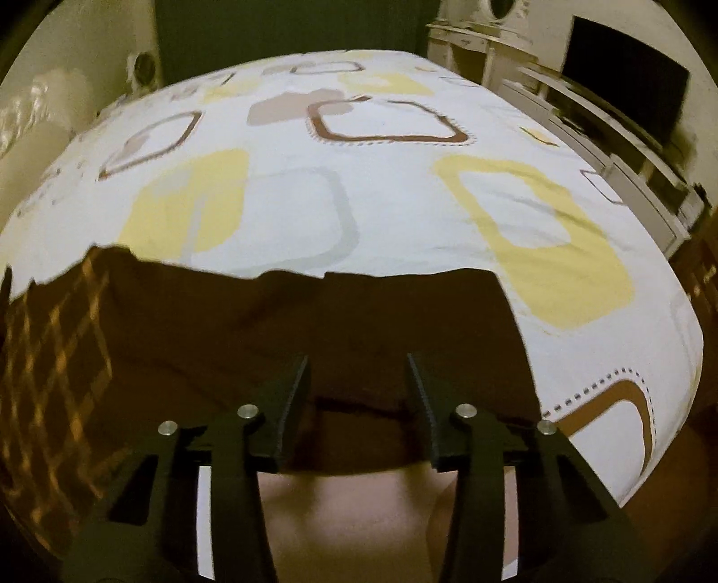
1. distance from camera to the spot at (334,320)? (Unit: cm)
16.1
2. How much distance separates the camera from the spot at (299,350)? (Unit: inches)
6.0
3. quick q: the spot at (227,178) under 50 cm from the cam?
Yes
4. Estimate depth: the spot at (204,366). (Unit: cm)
14.3
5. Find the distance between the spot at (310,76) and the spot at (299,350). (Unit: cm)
72.6
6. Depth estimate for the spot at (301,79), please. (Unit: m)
0.531
